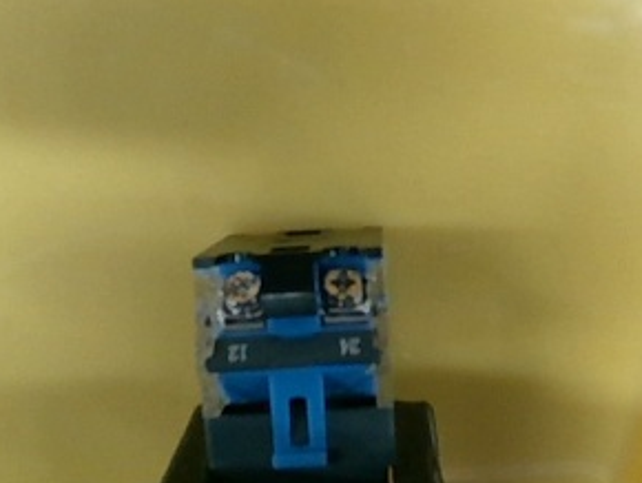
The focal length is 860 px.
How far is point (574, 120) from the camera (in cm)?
14.7
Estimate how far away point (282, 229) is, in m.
0.155
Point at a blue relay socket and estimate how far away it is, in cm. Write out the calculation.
Position in the image: (293, 306)
Edge pixels: (198, 360), (386, 350)
Span in pixels = sqrt((386 - 198)**2 + (360 - 350)**2) = 188 px
Physical span ~ 2.7 cm
Depth = focal length * physical span / span in pixels = 860 * 2.7 / 188 = 12.4 cm
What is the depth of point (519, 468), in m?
0.161
